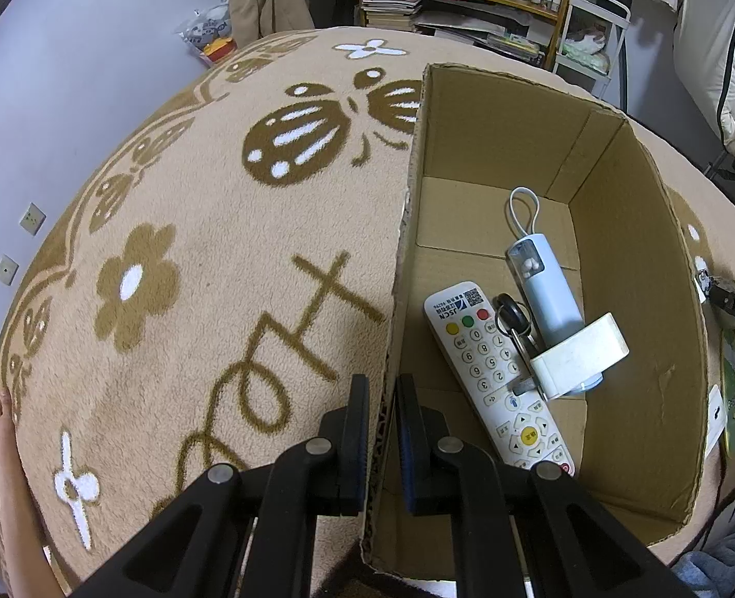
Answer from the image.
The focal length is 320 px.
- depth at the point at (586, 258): 19.8 centimetres
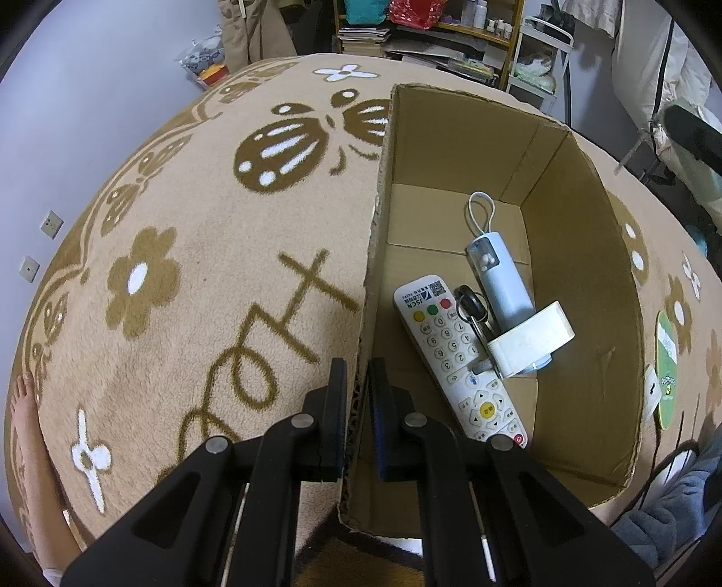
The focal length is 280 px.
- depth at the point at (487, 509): 5.3 centimetres
